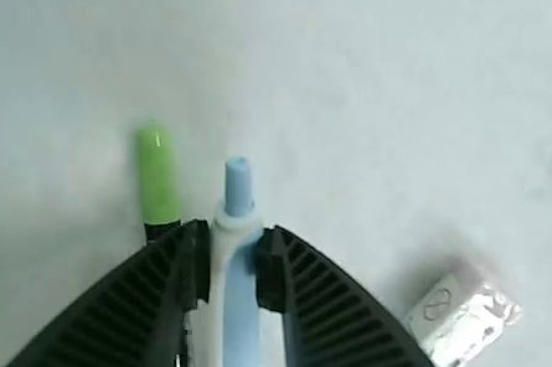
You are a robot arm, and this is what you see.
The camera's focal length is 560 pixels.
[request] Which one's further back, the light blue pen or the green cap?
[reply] The green cap
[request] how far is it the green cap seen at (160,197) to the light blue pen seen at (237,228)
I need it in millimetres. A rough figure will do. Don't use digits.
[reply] Forty-two millimetres
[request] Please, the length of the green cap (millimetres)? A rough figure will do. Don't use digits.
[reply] Thirty millimetres
